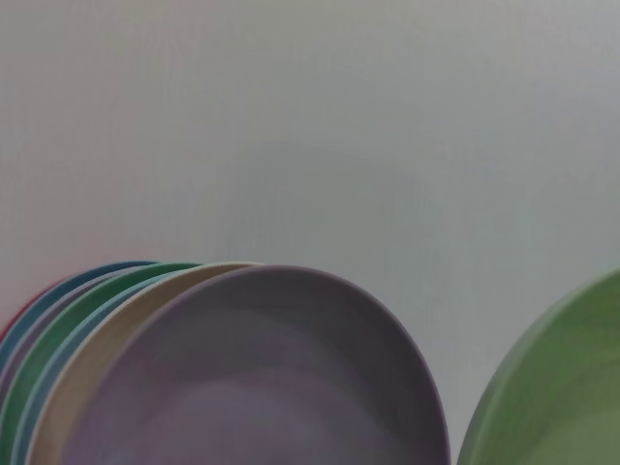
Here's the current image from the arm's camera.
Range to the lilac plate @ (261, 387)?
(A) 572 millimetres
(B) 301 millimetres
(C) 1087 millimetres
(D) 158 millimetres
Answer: (B)
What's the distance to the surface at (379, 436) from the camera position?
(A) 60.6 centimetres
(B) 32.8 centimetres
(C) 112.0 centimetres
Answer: (B)
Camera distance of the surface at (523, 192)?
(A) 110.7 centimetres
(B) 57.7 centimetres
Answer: (B)
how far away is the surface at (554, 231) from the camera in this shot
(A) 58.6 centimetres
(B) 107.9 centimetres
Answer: (A)
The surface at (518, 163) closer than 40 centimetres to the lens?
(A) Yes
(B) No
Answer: (B)
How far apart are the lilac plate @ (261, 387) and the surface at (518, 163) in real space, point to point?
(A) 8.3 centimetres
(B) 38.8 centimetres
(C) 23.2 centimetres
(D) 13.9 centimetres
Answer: (B)
